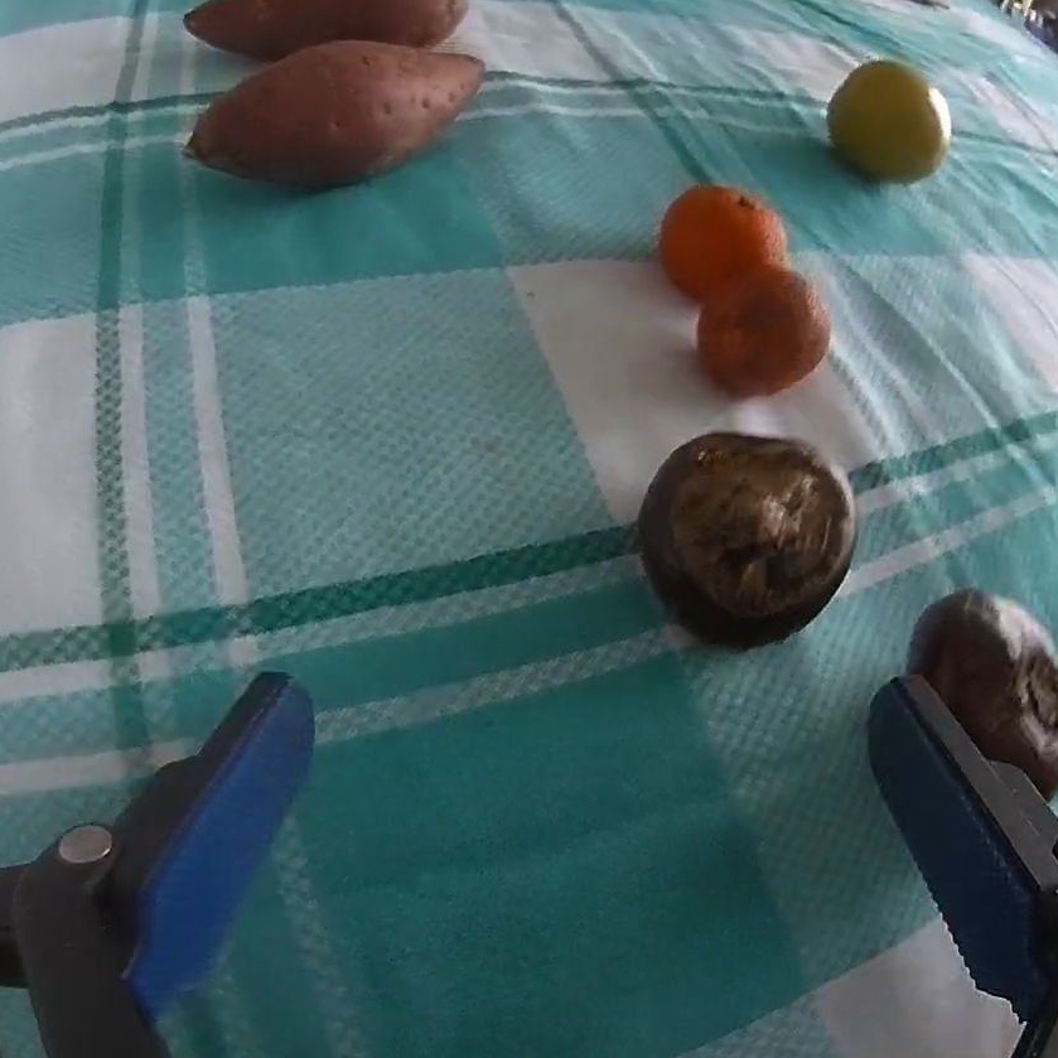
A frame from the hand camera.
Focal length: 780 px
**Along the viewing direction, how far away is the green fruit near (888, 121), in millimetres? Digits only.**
259

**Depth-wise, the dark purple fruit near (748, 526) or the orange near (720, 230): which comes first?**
dark purple fruit

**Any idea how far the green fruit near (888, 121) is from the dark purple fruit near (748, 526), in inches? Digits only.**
8.2

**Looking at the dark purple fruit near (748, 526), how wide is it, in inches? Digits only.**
1.6

